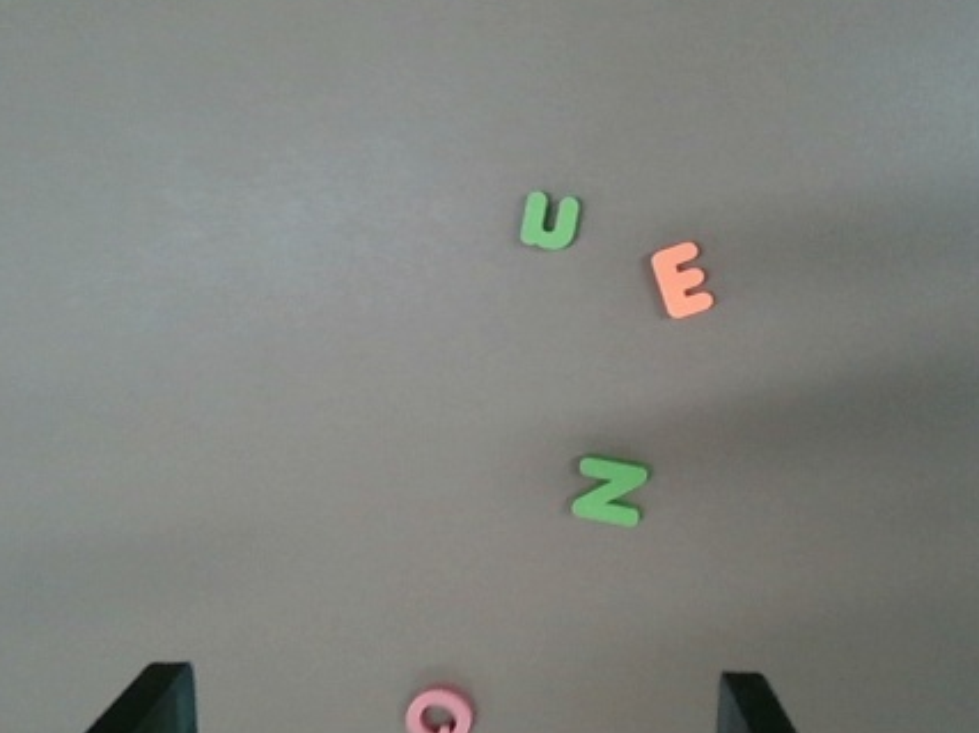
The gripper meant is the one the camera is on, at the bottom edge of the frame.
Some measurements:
i need the depth for the green Z-shaped letter near (622, 477)
No need to be exact. Don't use digits. Answer: forty-two centimetres
Would the gripper have to move left or right to meet the green Z-shaped letter near (622, 477)? Answer: right
